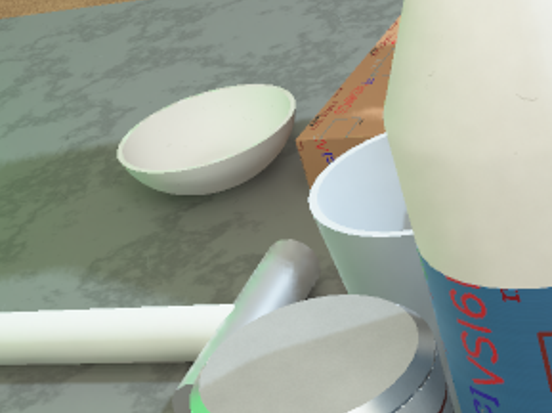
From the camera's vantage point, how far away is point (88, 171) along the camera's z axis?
2.865 ft

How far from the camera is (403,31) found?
1.134 feet

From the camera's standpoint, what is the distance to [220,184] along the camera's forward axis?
773 millimetres

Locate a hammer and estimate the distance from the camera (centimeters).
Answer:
(27, 333), 66.8 centimeters

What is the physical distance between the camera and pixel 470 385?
1.232 feet

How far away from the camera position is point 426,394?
40.1cm

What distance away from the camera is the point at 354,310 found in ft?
1.423

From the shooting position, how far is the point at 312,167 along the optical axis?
746 mm

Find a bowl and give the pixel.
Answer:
[209, 138]
